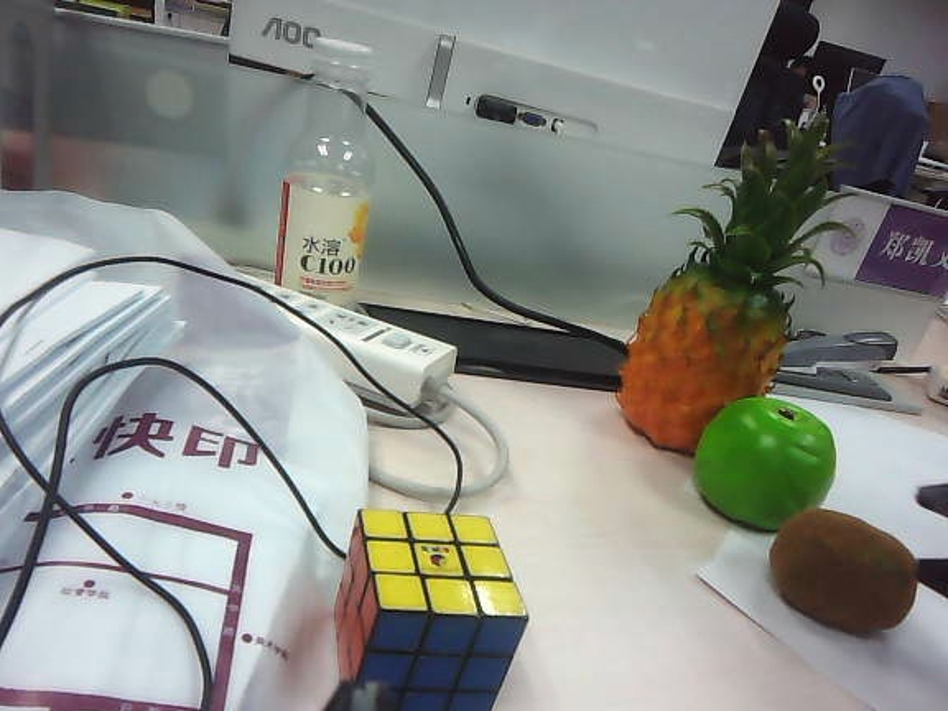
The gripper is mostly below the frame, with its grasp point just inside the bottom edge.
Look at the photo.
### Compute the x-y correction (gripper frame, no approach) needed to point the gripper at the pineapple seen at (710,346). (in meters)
0.182 metres right / 0.126 metres down

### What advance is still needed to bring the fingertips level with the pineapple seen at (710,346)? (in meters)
About 0.375 metres

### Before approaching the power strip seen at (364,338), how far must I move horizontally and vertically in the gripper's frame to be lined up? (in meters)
0.040 metres left / 0.119 metres down

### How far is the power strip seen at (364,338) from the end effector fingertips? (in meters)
About 0.392 metres

